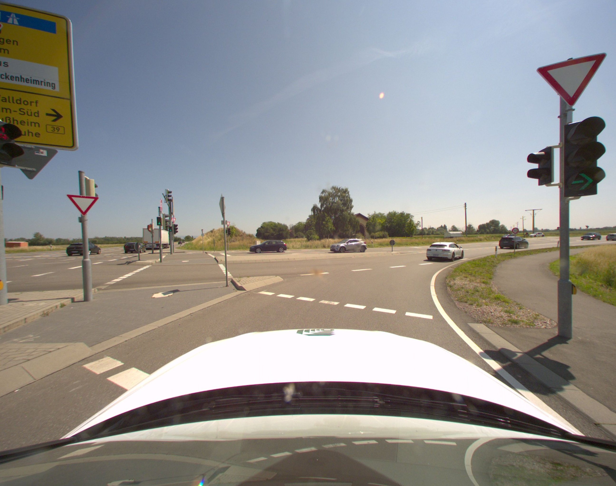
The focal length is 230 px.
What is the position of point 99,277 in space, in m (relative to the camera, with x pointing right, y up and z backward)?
(-9.15, -1.52, -9.94)

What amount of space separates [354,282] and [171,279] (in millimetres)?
7312

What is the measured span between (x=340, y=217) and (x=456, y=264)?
45.8 m

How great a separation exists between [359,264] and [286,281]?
295 inches

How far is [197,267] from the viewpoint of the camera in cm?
1348

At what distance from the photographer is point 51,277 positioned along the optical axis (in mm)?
9881

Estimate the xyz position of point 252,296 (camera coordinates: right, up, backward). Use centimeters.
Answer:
(-166, -150, -639)

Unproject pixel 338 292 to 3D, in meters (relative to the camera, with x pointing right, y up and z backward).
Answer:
(0.78, -1.51, -6.90)

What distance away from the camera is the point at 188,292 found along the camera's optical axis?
22.6ft

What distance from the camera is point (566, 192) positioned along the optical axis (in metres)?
3.65

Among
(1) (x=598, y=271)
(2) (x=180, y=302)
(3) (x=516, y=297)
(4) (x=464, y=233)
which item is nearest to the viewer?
(2) (x=180, y=302)

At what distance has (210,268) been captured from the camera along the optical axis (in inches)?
515

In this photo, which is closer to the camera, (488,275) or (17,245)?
(488,275)

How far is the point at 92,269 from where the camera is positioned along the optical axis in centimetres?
1284

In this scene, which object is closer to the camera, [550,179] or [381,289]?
[550,179]

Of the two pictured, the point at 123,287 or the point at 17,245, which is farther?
the point at 17,245

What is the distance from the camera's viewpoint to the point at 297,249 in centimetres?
3343

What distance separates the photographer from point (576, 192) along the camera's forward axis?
3605mm

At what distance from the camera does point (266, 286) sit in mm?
7739

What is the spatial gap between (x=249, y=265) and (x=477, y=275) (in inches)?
487

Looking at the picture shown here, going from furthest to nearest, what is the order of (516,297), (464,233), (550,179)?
(464,233), (516,297), (550,179)

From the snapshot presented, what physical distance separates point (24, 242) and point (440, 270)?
71.7 meters

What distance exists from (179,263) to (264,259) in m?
5.78
